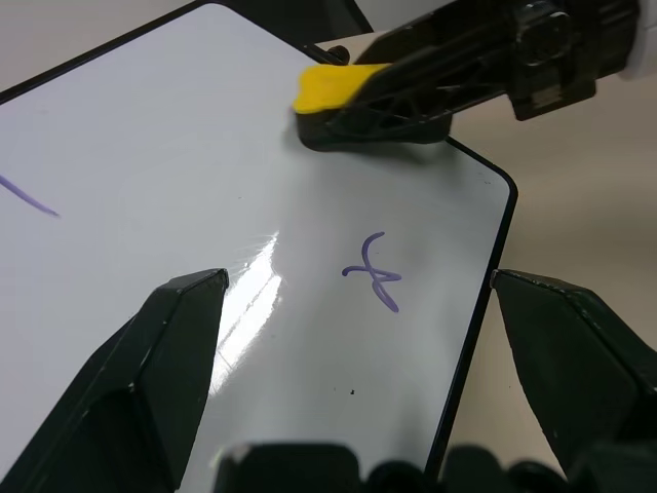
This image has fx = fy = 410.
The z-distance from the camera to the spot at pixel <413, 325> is 5.9 inches.
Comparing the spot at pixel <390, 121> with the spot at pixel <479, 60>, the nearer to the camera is the spot at pixel <479, 60>.
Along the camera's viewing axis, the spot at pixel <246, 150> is 6.8 inches out.
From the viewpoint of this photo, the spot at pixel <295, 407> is 4.9 inches away.
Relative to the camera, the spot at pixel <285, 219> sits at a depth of 6.3 inches.
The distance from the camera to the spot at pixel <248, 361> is 5.0 inches.
